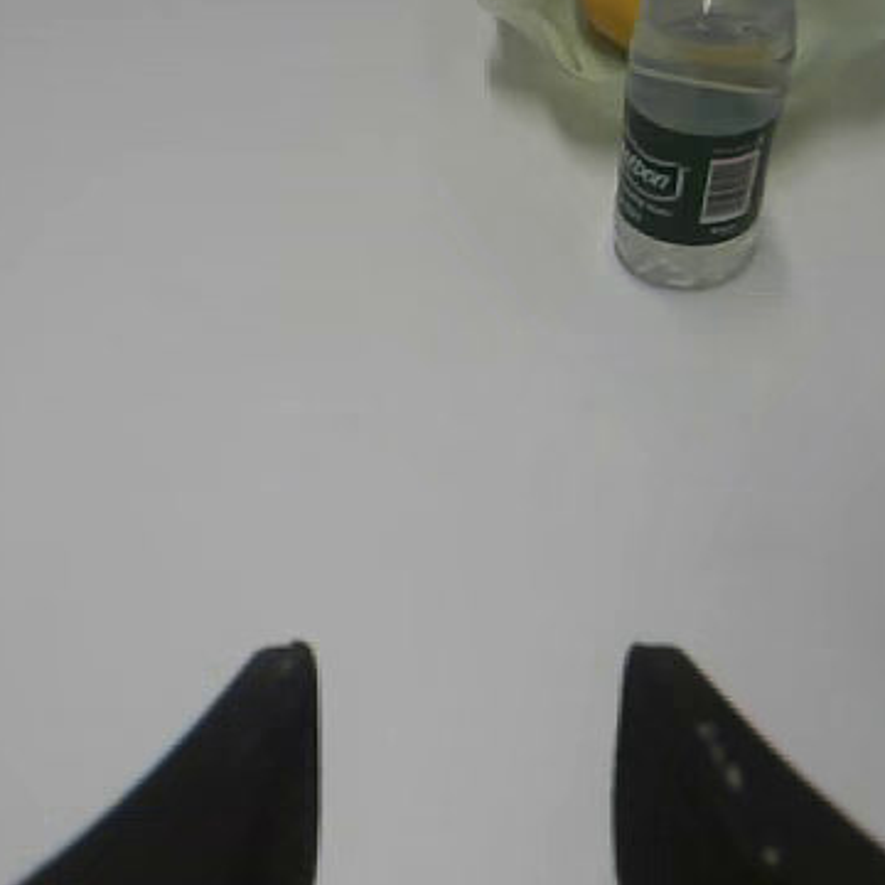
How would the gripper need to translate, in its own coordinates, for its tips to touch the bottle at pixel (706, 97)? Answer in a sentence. The TCP reaches the bottle at pixel (706, 97) after a tool-frame translation of 9.0 cm to the right, 2.5 cm up and 34.2 cm forward.
